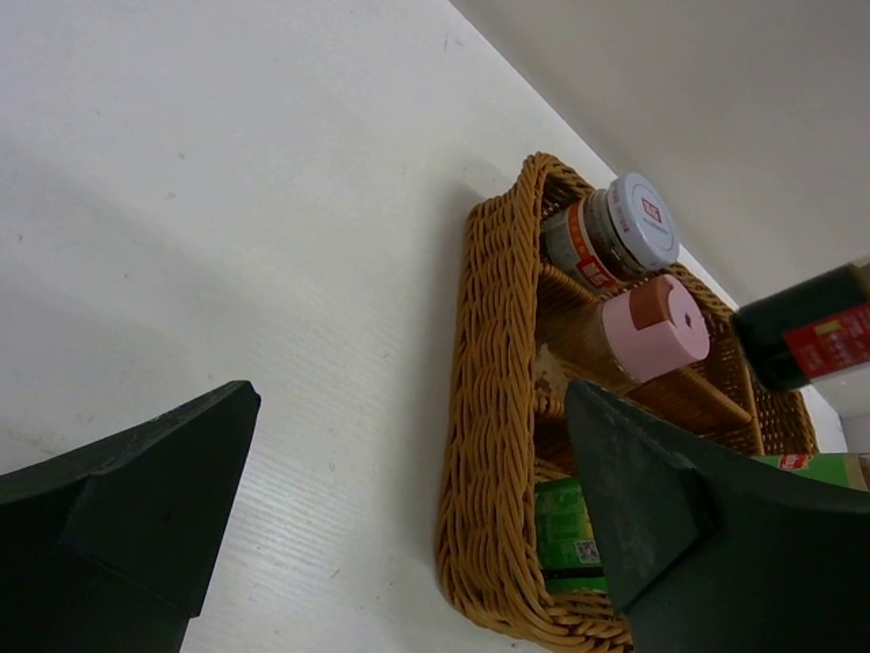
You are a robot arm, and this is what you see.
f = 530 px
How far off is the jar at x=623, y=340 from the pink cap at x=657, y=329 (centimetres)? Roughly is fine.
2 centimetres
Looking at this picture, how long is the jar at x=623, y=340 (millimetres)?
76 millimetres
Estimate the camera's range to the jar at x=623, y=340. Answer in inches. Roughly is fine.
10 inches
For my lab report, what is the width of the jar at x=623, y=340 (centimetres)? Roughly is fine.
5 centimetres
